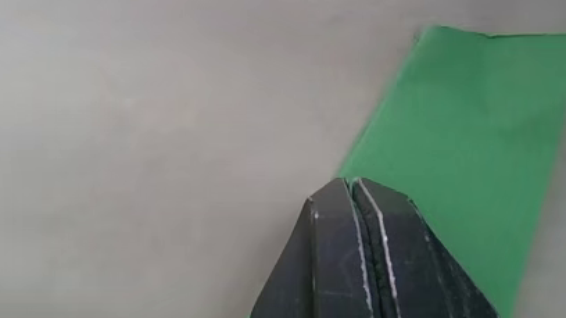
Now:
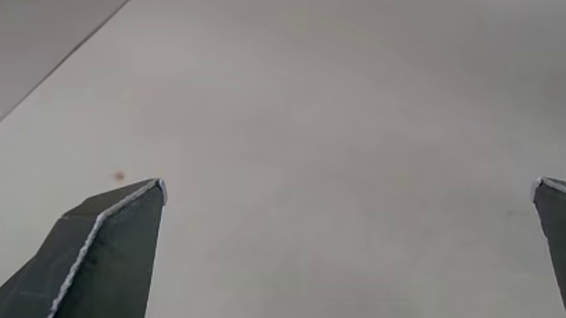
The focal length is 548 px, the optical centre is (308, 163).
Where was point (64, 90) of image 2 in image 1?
out of view
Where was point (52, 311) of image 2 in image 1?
on the gripper
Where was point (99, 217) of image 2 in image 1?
on the gripper
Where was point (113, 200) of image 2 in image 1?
on the gripper
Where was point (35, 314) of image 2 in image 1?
on the gripper
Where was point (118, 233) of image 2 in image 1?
on the gripper
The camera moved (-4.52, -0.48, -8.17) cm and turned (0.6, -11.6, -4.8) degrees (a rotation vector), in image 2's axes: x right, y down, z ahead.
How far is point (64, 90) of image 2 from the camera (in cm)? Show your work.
Same point in image 1: out of view, so can't triangulate
Depth by eye ≈ 22.4 cm
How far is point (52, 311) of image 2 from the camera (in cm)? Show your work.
Same point in image 1: it moves with the camera, so can't triangulate
Depth by eye ≈ 6.1 cm
